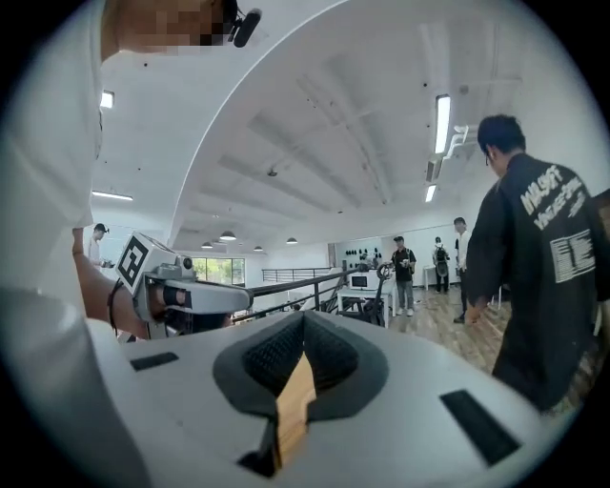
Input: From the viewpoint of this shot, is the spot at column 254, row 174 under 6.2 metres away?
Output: yes
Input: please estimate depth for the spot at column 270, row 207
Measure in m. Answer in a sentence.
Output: The z-distance from the camera to the spot at column 270, row 207 is 5.496 metres.
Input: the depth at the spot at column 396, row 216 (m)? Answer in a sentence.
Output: From where the picture was taken, the spot at column 396, row 216 is about 5.093 metres away.
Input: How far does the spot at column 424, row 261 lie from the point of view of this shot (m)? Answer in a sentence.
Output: The spot at column 424, row 261 appears at a camera distance of 4.218 metres.
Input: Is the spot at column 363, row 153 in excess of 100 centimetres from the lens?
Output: yes
